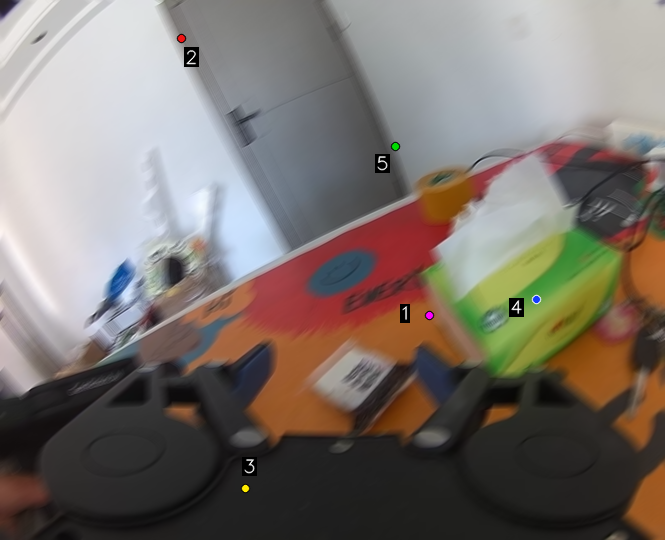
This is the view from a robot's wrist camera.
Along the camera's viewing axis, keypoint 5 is 6 feet out.
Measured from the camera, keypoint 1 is 1 foot away.
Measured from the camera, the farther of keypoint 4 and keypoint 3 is keypoint 4.
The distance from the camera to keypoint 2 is 4 feet.
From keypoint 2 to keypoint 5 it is 5 feet.
